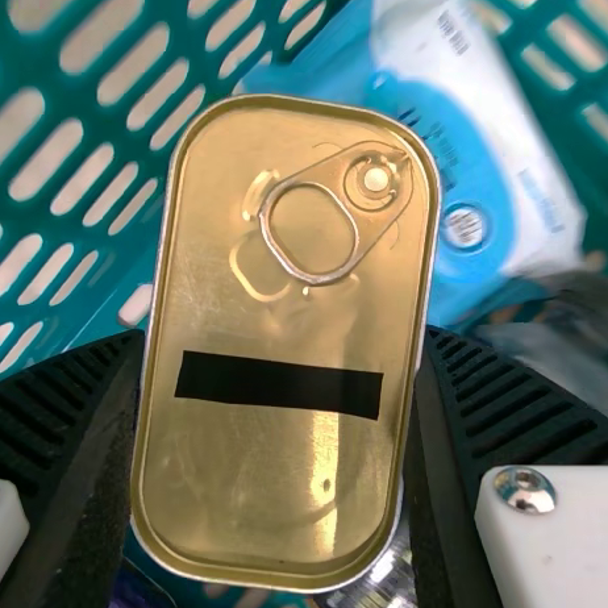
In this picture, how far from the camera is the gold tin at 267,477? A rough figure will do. Roughly 11 centimeters.
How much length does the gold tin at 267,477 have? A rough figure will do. 11 centimeters end to end.
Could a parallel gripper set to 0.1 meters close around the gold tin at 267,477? yes
